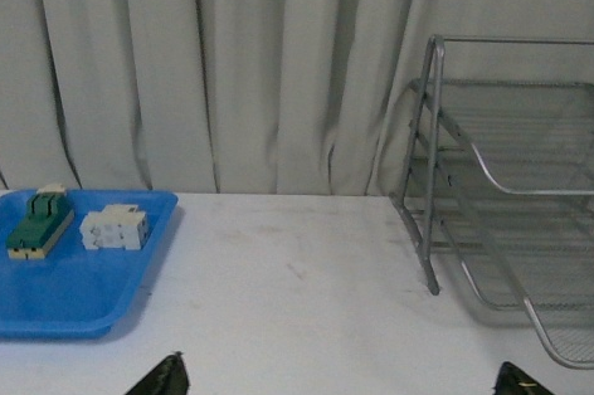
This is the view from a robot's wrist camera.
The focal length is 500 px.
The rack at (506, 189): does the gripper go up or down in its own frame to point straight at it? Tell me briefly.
It's down.
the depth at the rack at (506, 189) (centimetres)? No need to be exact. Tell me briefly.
The rack lies at roughly 46 cm from the camera.
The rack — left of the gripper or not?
no
